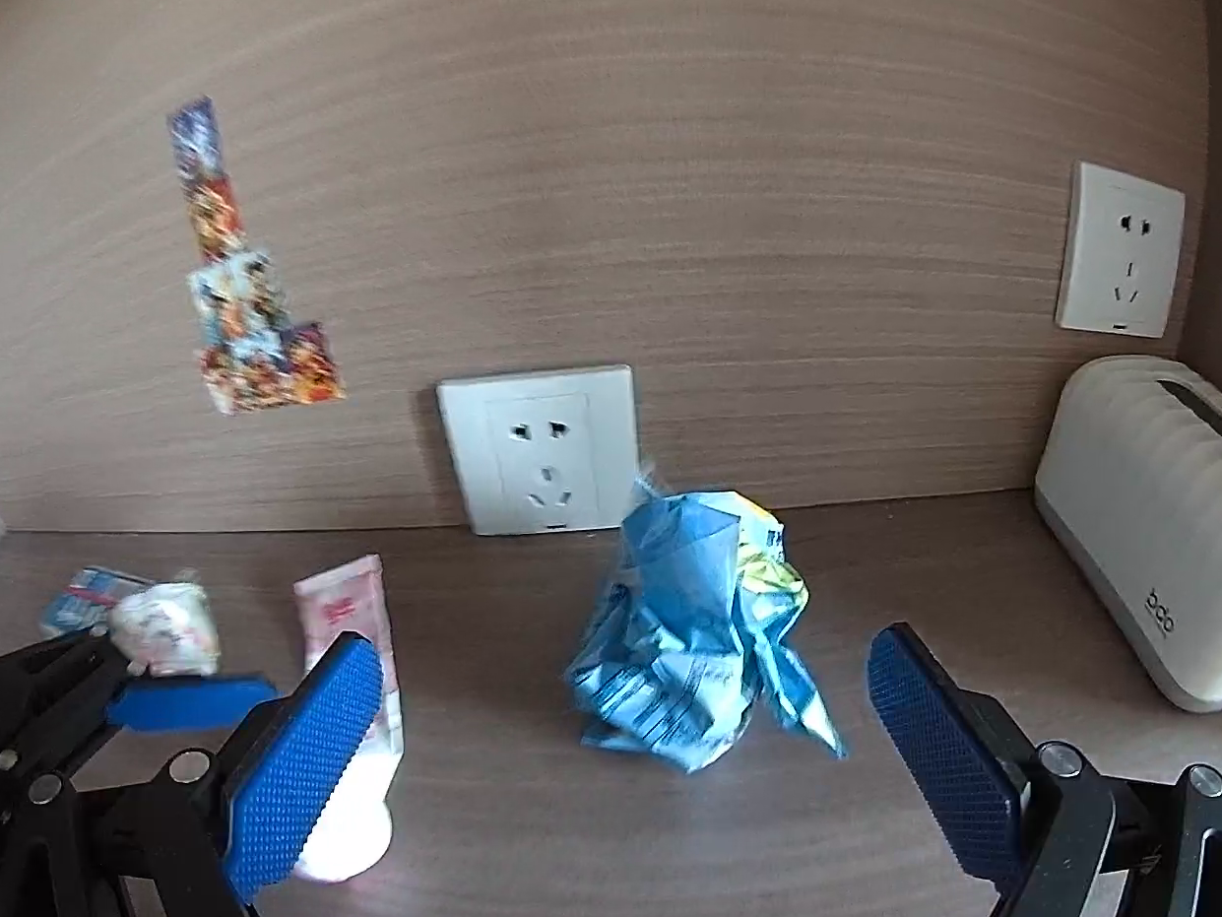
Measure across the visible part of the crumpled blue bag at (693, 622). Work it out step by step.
Actual size ≈ 6.8 cm
Edge pixels: (585, 634), (803, 610)
Apparent size = √((803 − 585)² + (634 − 610)²) = 219 px
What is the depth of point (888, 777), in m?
0.17
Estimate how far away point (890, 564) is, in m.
0.26
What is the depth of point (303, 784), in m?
0.07
